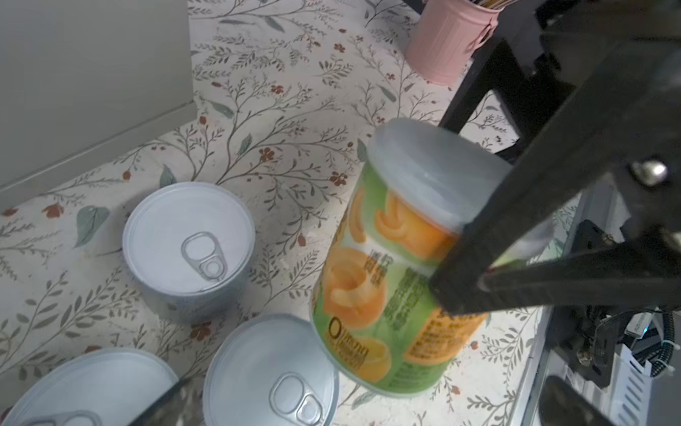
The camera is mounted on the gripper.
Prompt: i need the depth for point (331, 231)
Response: 329 mm

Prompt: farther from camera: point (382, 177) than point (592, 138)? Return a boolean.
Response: true

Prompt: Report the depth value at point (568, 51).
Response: 109 mm

